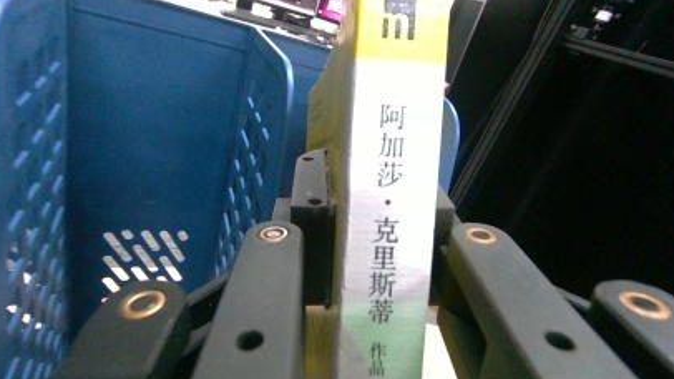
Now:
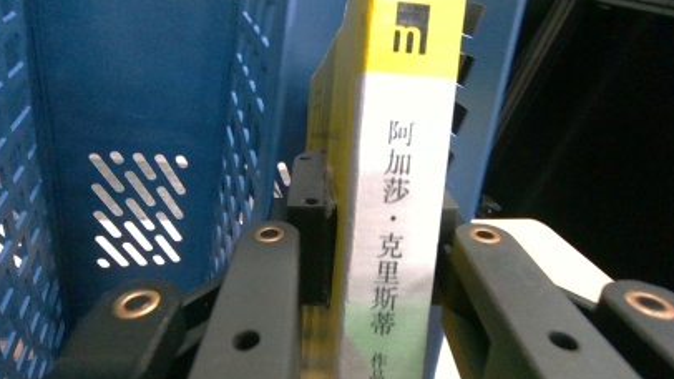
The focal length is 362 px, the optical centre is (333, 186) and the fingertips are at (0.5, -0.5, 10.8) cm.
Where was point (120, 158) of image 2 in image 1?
[130, 235]
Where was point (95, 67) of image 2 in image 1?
[116, 165]
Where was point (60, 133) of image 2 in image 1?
[82, 218]
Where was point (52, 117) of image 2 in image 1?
[76, 206]
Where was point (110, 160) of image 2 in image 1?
[121, 237]
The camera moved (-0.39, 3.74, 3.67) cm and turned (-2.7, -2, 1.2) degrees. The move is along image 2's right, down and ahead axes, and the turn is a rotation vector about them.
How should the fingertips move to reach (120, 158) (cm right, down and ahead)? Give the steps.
In image 1: (130, 235)
Lens distortion: small
Corrected for the turn = (130, 235) rotated by (2.7, 2, -1.2) degrees = (148, 221)
Shift in y = 221 - 158 = 63 px
Pixels from centre = 221 - 186 = 35 px
Depth = (focal length * move down - pixels from centre * move ahead) / shift = (362 * 3.74 - 35 * 3.67) / 63 = (1353.88 - 128.45) / 63 = 1225.43 / 63 = 19.5 cm
Right of the camera: about -11.7 cm
Down from the camera: about -1.5 cm
Offset = (right, down, depth) - fingertips = (-11.7, -1.5, 19.5) - (0.5, -0.5, 10.8) = (-12.2, -1.0, 8.7) cm
Between the fingers? no
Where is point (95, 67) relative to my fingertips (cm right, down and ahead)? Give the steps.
In image 1: (116, 165)
Lens distortion: small
Corrected for the turn = (116, 165) rotated by (2.7, 2, -1.2) degrees = (132, 153)
Shift in y = 153 - 67 = 86 px
Pixels from centre = 153 - 186 = -33 px
Depth = (focal length * move down - pixels from centre * move ahead) / shift = (362 * 3.74 - (-33) * 3.67) / 86 = (1353.88 - (-121.11)) / 86 = 1474.99 / 86 = 17.2 cm
Right of the camera: about -11.5 cm
Down from the camera: about -5.7 cm
Offset = (right, down, depth) - fingertips = (-11.5, -5.7, 17.2) - (0.5, -0.5, 10.8) = (-12.0, -5.2, 6.4) cm
Between the fingers? no
